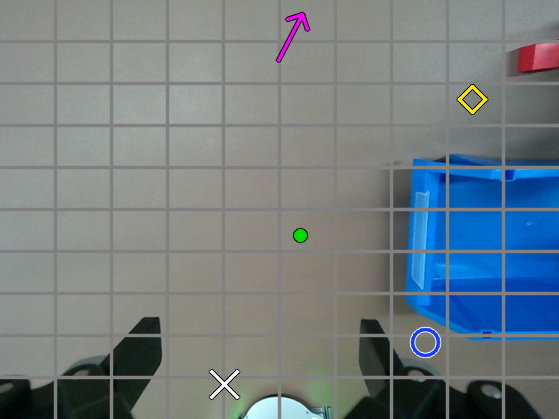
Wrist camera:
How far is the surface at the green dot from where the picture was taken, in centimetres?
57.2 cm
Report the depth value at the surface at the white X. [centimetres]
66.5 cm
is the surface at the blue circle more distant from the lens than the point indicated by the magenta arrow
yes
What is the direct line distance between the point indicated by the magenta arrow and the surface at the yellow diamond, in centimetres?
27.8 cm
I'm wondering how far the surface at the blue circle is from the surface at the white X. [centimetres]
39.2 cm
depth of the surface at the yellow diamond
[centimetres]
49.8 cm
